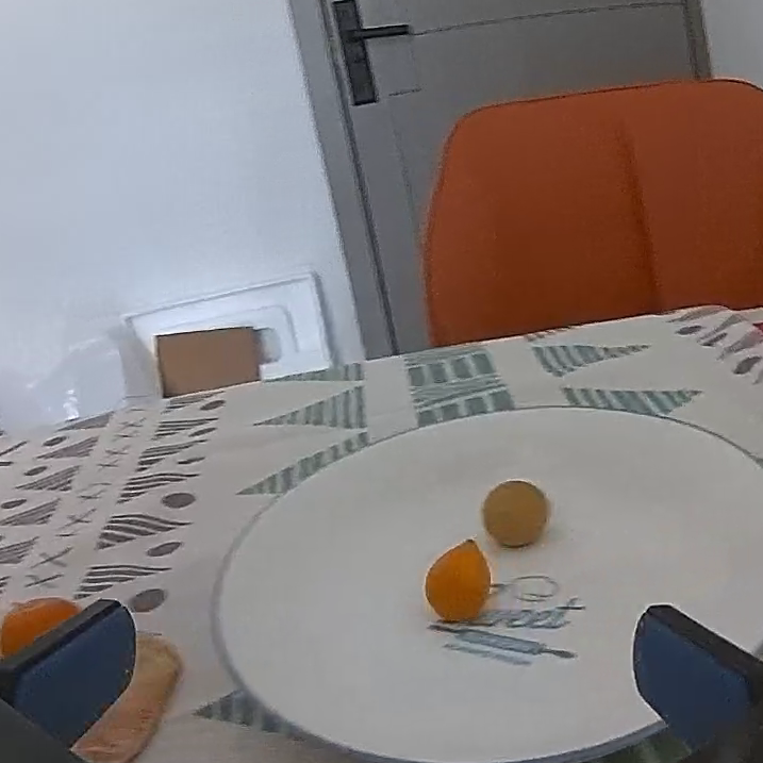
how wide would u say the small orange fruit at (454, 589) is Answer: It's about 2.5 cm across.
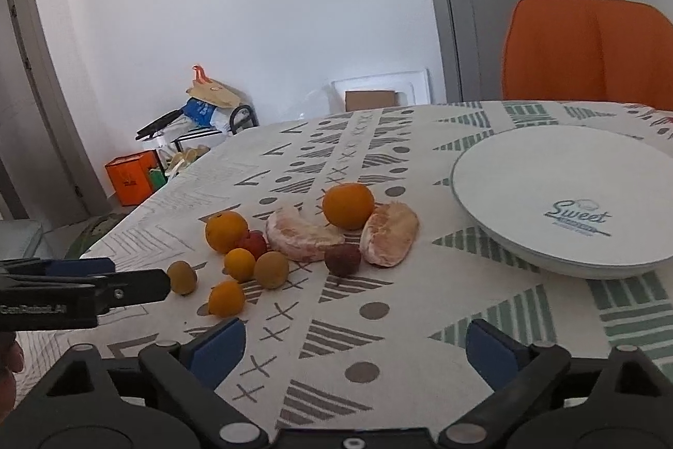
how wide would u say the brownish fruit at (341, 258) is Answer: It's about 2.5 cm across.
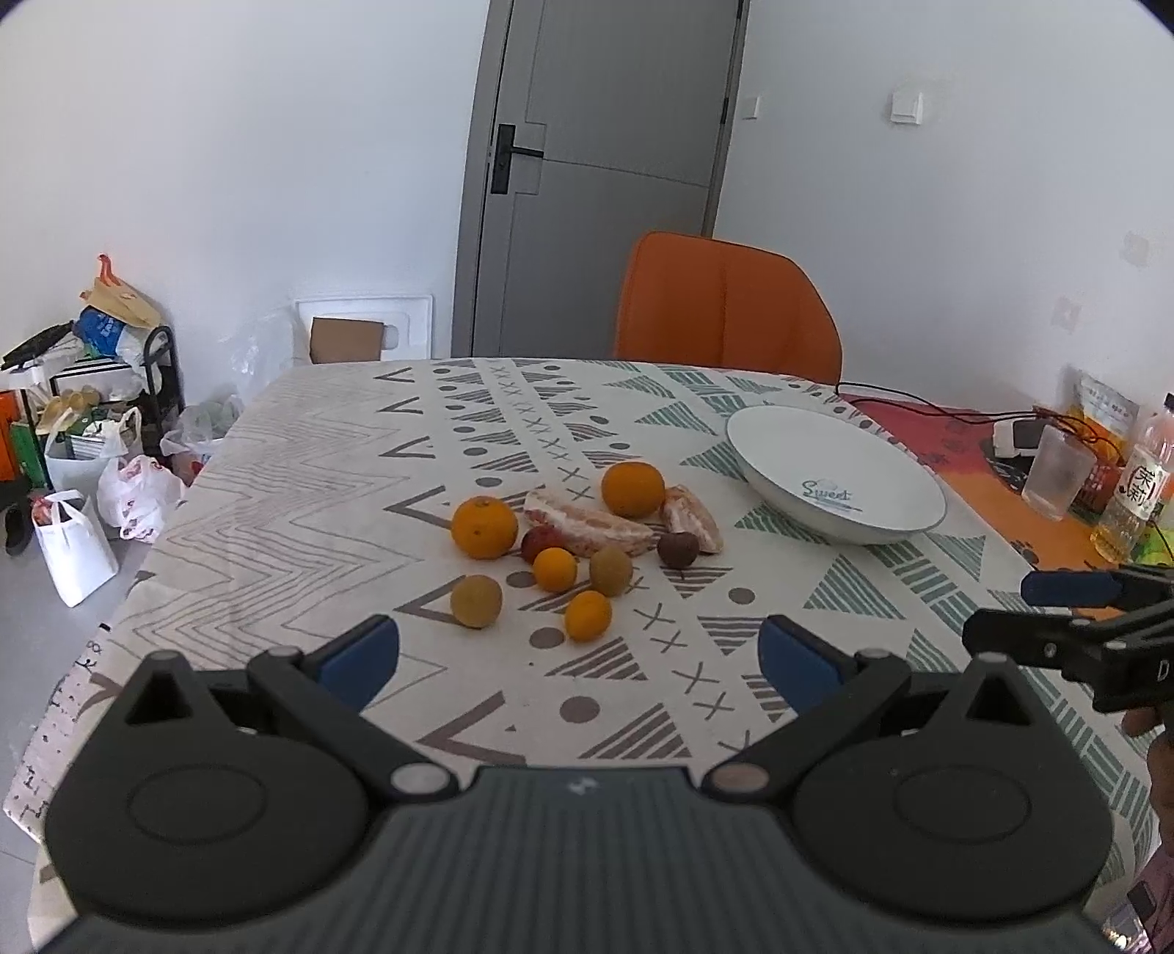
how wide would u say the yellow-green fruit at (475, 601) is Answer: It's about 2.6 cm across.
